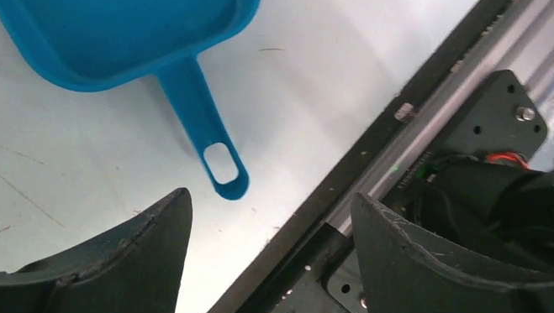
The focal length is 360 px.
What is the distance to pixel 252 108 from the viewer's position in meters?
0.21

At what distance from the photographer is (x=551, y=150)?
0.28 m

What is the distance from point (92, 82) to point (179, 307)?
0.437ft

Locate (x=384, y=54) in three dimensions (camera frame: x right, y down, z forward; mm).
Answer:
(69, -65, 233)

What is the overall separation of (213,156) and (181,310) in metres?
0.09

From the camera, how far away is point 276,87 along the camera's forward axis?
8.38 inches

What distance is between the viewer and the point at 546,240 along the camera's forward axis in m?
0.14

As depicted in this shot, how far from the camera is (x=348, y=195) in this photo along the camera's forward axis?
9.50 inches

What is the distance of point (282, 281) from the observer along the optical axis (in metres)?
0.23

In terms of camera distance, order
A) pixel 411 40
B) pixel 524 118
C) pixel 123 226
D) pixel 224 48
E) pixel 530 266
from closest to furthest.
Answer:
1. pixel 123 226
2. pixel 530 266
3. pixel 224 48
4. pixel 411 40
5. pixel 524 118

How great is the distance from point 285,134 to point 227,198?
0.180ft

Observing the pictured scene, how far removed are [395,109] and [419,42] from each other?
46 mm

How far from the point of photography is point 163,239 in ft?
0.37

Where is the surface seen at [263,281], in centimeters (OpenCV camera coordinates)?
(-0.9, 8.0, 22.9)

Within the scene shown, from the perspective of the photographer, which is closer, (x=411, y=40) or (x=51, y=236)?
(x=51, y=236)

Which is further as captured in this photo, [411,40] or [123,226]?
[411,40]

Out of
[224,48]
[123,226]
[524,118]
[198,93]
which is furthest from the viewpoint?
[524,118]

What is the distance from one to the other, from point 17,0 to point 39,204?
9.8cm

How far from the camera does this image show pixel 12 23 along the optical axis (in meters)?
0.16

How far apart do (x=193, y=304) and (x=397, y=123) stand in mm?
179

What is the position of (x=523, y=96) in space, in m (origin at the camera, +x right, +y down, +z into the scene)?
(0.176, -0.043, 0.258)

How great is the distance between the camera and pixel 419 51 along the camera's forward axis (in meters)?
0.24
